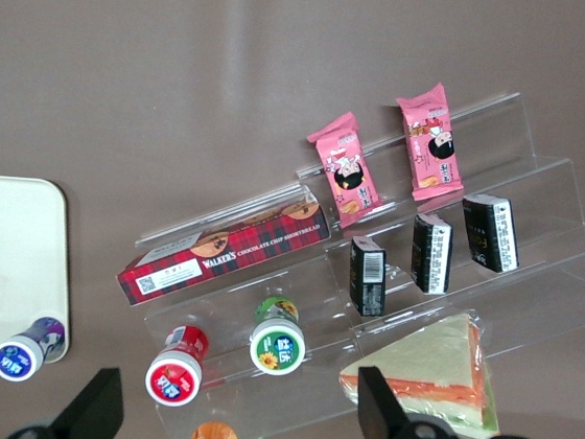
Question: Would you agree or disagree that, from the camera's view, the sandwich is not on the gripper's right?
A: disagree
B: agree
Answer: A

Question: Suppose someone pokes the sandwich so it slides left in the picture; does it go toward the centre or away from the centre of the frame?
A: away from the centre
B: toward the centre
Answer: B

